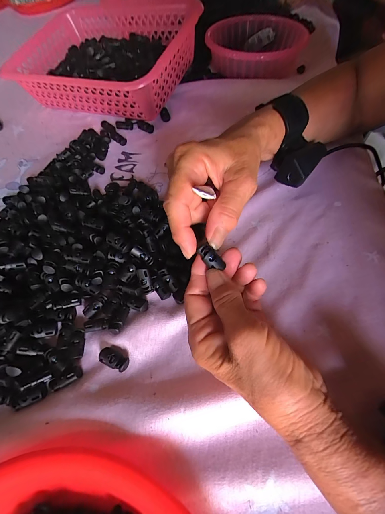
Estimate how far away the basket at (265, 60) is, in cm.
43.4
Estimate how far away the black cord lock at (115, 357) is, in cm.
23.1
